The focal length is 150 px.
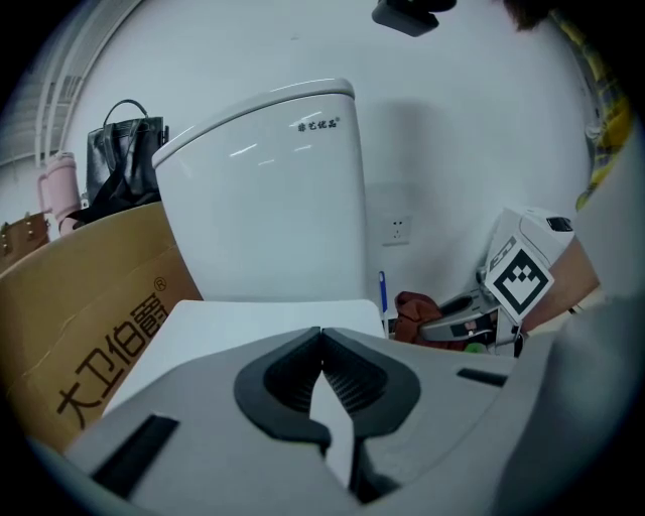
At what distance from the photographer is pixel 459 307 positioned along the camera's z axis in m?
0.191

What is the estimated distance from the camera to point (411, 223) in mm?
392

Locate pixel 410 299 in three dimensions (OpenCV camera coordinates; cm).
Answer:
(15.2, 7.4, 23.2)

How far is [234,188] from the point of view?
0.181 metres

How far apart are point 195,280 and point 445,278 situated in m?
0.744

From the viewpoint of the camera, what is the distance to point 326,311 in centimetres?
18.4

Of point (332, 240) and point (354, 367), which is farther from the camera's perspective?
point (332, 240)

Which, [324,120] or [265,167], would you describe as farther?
[265,167]

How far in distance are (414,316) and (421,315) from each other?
0.013m

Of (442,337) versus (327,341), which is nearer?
(327,341)

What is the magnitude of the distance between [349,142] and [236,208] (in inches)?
6.71

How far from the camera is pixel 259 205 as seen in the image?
7.46 inches

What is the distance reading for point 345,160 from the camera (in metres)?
0.162

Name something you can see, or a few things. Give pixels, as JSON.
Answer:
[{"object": "cardboard box", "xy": [100, 323]}, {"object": "black bag", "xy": [120, 151]}]

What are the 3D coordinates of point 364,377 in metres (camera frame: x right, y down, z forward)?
(0.022, 0.063, 0.065)

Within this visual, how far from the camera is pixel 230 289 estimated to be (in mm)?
255

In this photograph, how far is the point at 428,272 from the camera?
454mm

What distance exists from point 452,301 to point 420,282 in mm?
290
